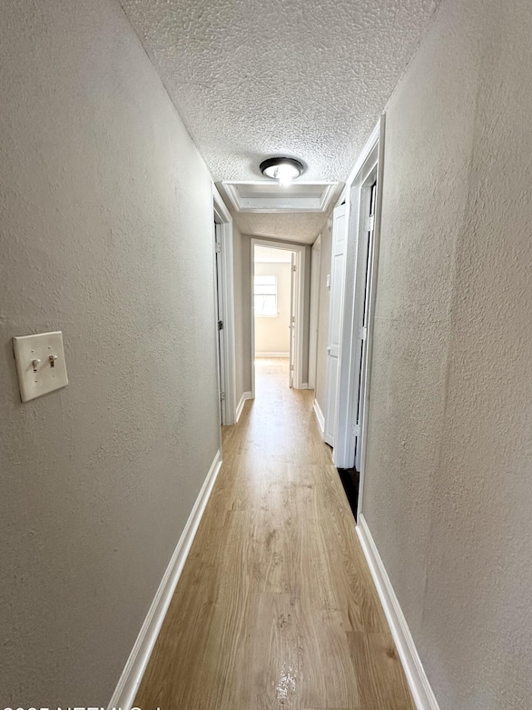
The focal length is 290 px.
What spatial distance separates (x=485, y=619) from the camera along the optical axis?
635mm

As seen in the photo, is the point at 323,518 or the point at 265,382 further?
the point at 265,382

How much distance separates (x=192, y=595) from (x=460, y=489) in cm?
124

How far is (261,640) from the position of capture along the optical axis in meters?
1.09

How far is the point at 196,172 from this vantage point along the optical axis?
172 cm

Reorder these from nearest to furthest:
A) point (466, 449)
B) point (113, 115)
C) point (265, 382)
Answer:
point (466, 449), point (113, 115), point (265, 382)

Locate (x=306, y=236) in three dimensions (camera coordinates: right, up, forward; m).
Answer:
(0.53, 1.50, 3.73)

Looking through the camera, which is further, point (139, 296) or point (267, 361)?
point (267, 361)

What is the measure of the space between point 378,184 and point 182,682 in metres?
2.18

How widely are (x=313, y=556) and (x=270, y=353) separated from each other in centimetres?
536

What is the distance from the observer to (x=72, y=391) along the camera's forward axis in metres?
0.71

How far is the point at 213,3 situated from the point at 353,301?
5.26 feet

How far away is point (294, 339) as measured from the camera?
14.7ft

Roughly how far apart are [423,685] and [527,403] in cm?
102

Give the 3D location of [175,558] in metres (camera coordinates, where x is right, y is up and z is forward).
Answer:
(-0.43, -0.98, 1.36)

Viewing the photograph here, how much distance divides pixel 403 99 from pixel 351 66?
0.23 meters

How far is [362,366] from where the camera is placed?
213 centimetres

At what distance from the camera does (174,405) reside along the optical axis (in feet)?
4.55

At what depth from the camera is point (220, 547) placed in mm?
1535

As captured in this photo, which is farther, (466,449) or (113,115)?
(113,115)

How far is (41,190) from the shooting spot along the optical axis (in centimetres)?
62

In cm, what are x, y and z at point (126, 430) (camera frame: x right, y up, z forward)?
(-46, -25, 96)

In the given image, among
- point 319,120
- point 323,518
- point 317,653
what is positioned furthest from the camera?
point 323,518
